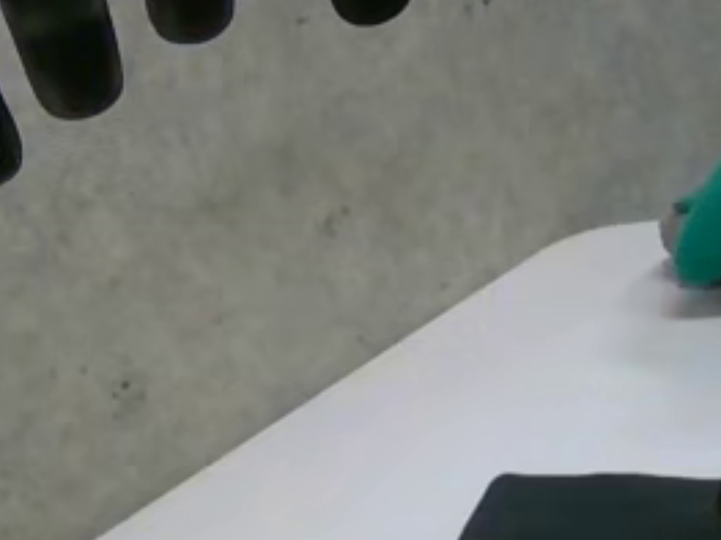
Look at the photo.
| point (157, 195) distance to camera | 74 centimetres. |
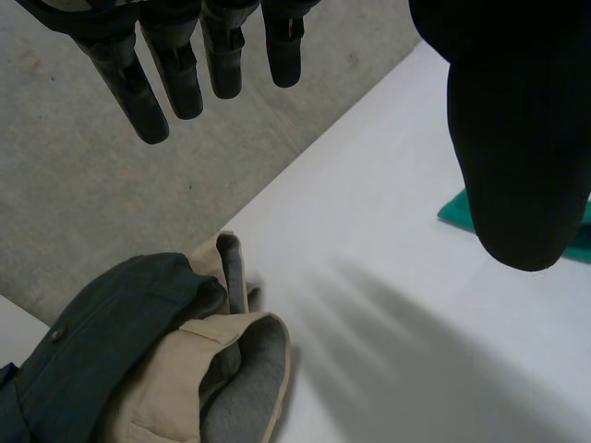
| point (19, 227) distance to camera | 61 centimetres. |
